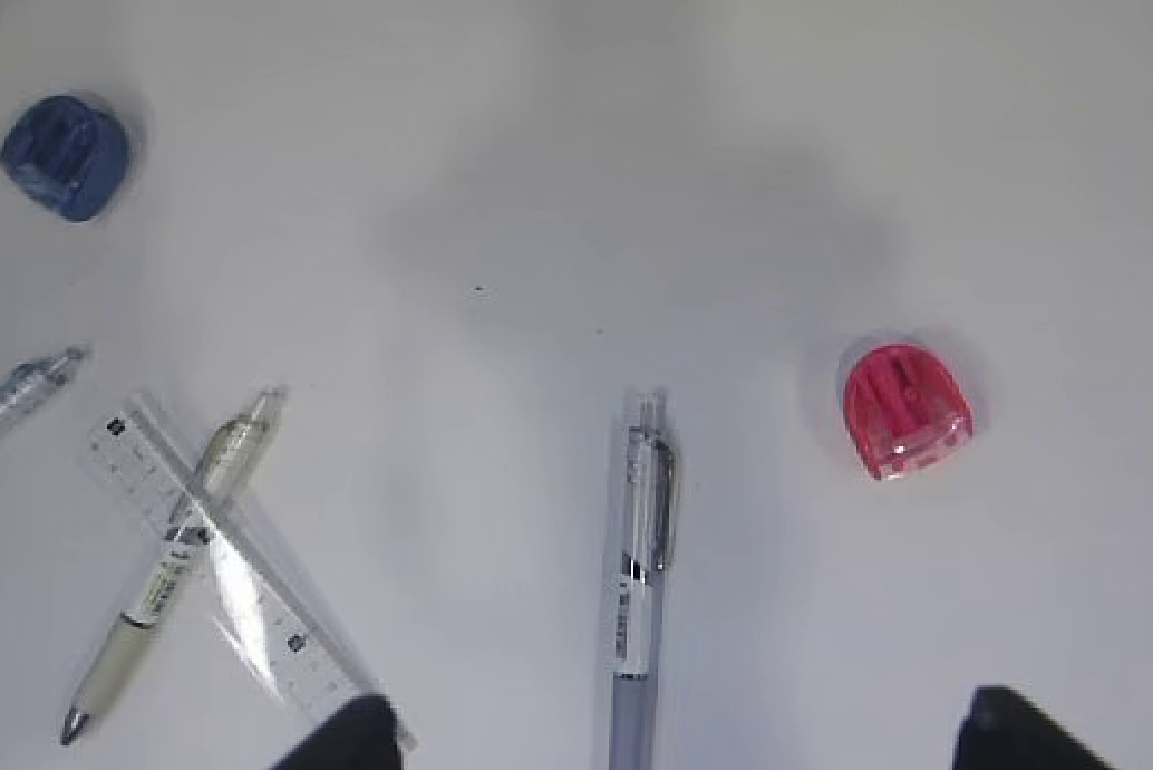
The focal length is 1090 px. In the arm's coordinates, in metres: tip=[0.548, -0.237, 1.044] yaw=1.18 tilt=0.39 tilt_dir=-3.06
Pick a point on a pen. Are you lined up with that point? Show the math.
Pen: at (647, 451)
Where the gripper would land: (794, 506)
Offset right in the image: about -0.049 m
Offset up in the image: about 0.019 m
Image right, in the arm's axes = (cos(yaw), sin(yaw)) = (cos(1.18), sin(1.18)) = (0.381, 0.925)
Image up, in the arm's axes = (-sin(yaw), cos(yaw)) = (-0.925, 0.381)
Move = offset right * image right + offset up * image up = -0.049 * (0.381, 0.925) + 0.019 * (-0.925, 0.381) = (-0.036, -0.038) m
New position = tip + move = (0.548, -0.237) + (-0.036, -0.038) = (0.512, -0.275) m
Length of the move = sqrt((-0.036)^2 + (-0.038)^2) = 0.052 m
Lined up (within 0.02 m)? 0.052 >= 0.02, so no
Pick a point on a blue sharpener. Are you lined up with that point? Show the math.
Blue sharpener: at (68, 150)
Where the gripper would land: (794, 506)
Offset right in the image: about -0.260 m
Offset up in the image: about 0.125 m
Image right, in the arm's axes = (cos(yaw), sin(yaw)) = (cos(1.18), sin(1.18)) = (0.381, 0.925)
Image up, in the arm's axes = (-sin(yaw), cos(yaw)) = (-0.925, 0.381)
Move = offset right * image right + offset up * image up = -0.260 * (0.381, 0.925) + 0.125 * (-0.925, 0.381) = (-0.215, -0.193) m
New position = tip + move = (0.548, -0.237) + (-0.215, -0.193) = (0.333, -0.430) m
Length of the move = sqrt((-0.215)^2 + (-0.193)^2) = 0.289 m
Lined up (within 0.02 m)? 0.289 >= 0.02, so no
